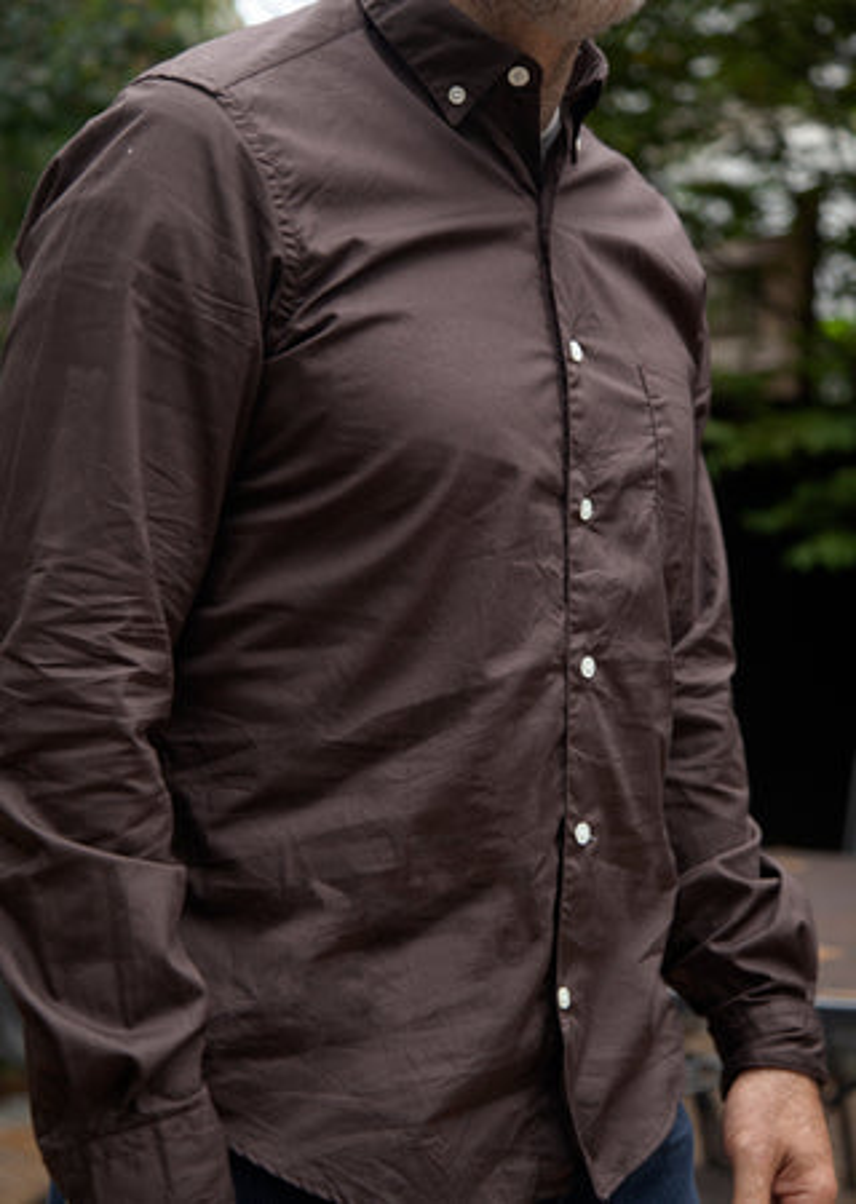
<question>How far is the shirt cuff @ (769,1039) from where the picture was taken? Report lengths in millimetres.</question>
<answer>Maybe 1543 mm.</answer>
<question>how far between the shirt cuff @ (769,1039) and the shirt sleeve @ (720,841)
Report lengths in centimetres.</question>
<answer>About 12.3 cm.</answer>
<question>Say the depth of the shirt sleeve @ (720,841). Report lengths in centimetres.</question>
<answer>Close to 158.1 cm.</answer>
